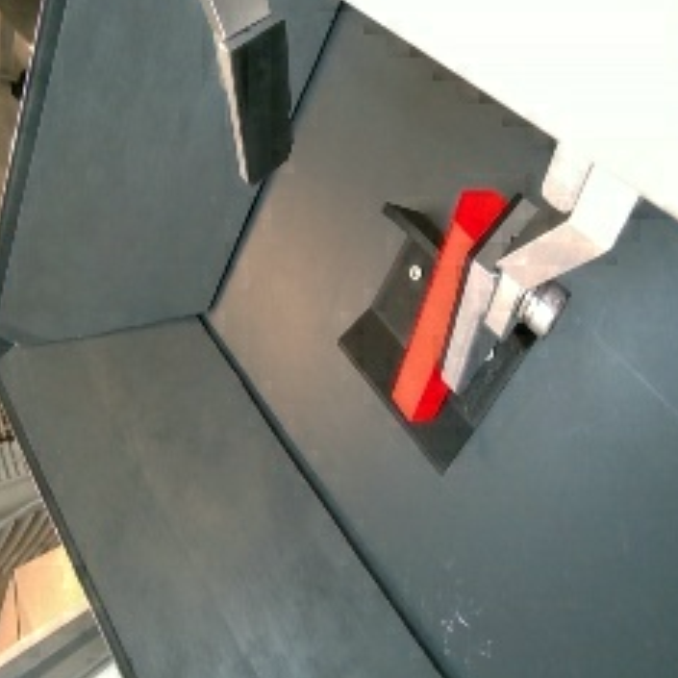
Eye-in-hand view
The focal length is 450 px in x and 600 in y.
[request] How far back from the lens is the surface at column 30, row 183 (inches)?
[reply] Maybe 17.1 inches.
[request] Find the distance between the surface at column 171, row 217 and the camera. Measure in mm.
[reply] 462 millimetres.
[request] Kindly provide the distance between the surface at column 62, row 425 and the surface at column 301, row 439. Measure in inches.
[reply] Close to 10.1 inches.
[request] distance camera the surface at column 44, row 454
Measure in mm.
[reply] It's roughly 460 millimetres from the lens.
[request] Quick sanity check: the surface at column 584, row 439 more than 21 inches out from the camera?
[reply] no
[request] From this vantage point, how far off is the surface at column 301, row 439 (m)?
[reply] 0.464 metres, roughly.
